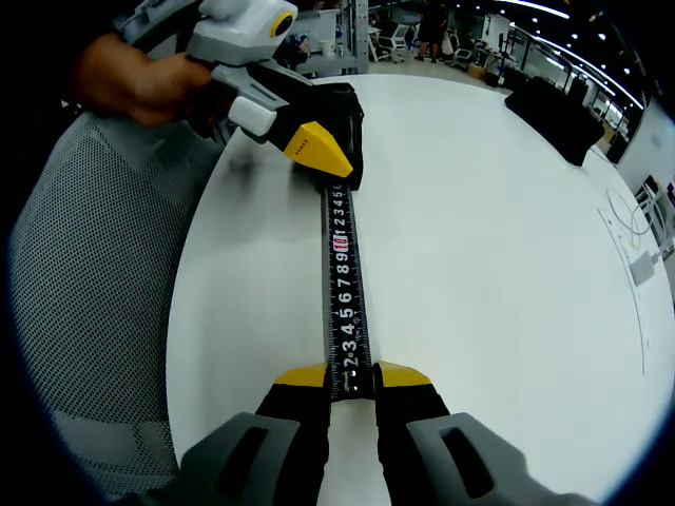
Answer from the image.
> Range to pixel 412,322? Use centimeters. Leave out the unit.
13.7
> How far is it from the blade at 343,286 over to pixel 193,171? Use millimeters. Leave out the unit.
249
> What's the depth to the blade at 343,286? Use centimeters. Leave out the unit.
13.5
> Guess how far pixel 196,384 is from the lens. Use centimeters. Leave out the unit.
11.8
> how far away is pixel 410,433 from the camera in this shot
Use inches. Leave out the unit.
1.9
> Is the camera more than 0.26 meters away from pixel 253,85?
No.
